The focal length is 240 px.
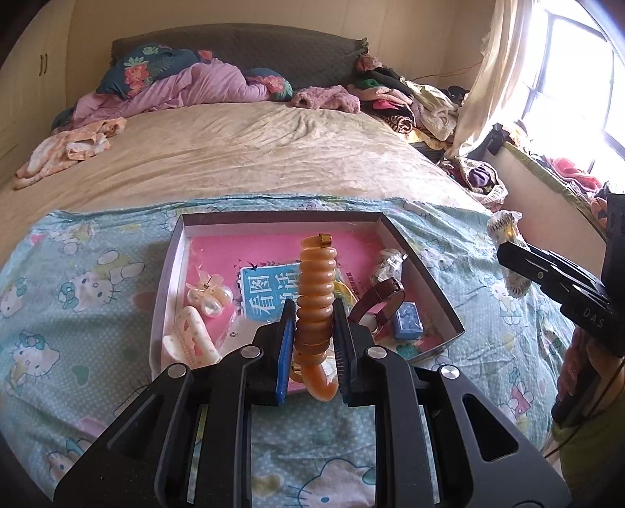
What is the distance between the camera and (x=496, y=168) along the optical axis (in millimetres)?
1425

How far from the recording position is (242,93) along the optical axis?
3.585 ft

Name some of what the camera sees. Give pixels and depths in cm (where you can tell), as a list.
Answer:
- brown-strap watch (379, 298): 19.8 cm
- orange spiral hair tie (317, 290)
- bag (507, 230): 14.0 cm
- light blue Hello Kitty cloth (78, 297)
- blue card (265, 290): 26.1 cm
- shallow grey box (405, 272): 31.6 cm

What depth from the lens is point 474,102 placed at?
1.244 m

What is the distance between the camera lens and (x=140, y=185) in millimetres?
380

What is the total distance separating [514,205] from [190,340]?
1.942m

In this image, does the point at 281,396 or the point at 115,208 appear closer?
the point at 281,396

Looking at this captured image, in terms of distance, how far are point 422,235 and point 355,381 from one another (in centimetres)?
39.1

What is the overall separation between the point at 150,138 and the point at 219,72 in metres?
0.710

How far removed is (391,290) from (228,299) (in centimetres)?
15.4

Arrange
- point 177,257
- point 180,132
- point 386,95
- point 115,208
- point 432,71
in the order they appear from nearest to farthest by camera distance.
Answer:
point 177,257
point 115,208
point 180,132
point 386,95
point 432,71

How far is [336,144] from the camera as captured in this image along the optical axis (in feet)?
2.371

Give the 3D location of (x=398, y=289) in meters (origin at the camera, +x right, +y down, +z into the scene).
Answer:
(0.076, 0.035, 0.200)

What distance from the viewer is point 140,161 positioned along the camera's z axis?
45.8cm

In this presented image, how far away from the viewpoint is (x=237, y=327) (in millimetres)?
209

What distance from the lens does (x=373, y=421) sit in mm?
171

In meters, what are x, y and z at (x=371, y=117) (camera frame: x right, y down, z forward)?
(0.365, -0.808, 1.283)

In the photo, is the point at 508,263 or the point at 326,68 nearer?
the point at 508,263
